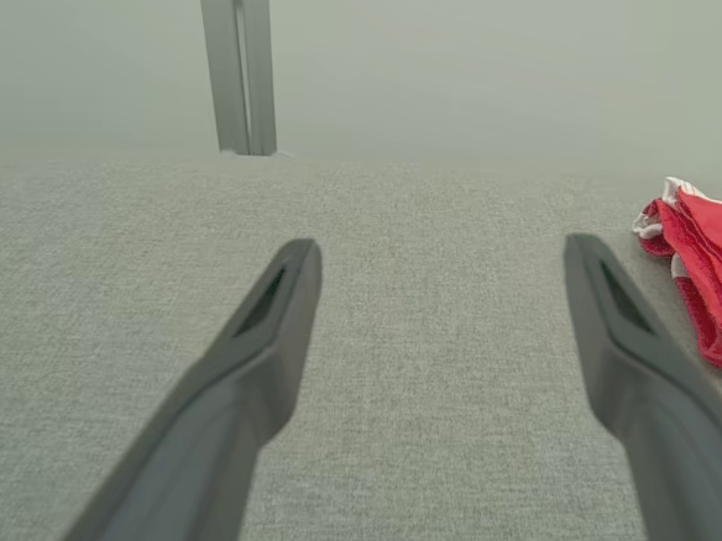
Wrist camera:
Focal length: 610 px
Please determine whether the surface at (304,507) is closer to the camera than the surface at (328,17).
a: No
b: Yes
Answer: b
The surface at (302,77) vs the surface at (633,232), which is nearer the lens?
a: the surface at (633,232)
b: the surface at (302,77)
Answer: a
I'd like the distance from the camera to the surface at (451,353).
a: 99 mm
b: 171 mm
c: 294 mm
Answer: c
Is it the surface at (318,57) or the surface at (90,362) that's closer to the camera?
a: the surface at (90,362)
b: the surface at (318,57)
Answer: a
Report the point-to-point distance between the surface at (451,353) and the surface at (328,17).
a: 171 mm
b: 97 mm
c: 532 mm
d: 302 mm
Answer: c
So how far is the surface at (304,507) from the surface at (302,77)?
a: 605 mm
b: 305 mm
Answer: a
